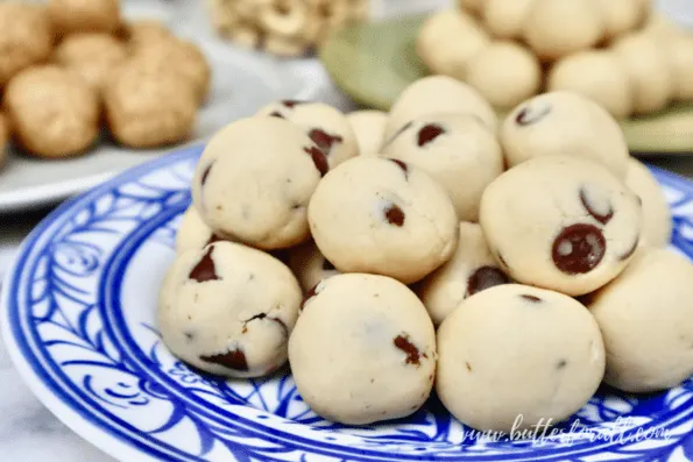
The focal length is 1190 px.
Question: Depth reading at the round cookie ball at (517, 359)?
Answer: Around 0.225 m.

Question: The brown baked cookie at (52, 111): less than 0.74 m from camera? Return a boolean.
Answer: True

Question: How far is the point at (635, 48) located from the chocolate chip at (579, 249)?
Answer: 0.176 m

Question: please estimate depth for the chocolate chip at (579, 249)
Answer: About 0.237 m from the camera.

